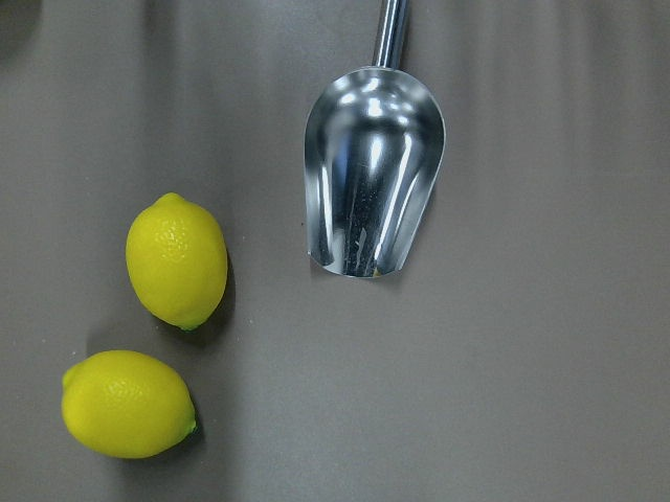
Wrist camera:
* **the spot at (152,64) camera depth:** 0.371 m
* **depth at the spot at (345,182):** 0.347 m
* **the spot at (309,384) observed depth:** 0.375 m
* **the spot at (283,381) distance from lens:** 0.374 m
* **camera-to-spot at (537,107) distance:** 0.378 m
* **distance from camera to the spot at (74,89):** 0.370 m
